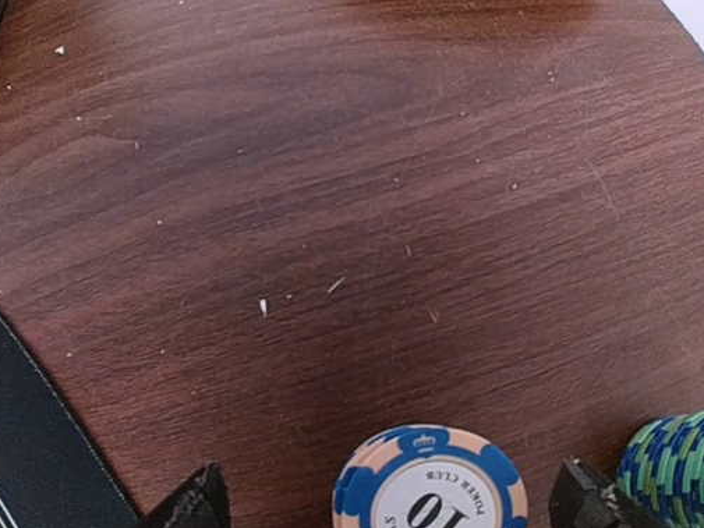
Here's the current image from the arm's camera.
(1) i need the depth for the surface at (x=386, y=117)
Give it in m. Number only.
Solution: 0.170
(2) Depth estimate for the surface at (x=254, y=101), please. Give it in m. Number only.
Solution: 0.173
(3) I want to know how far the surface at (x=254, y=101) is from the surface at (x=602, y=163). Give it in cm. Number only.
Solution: 13.8
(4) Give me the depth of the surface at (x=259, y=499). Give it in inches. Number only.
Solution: 5.0
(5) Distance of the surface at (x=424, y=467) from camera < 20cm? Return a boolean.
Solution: true
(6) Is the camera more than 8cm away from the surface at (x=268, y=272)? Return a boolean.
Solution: true
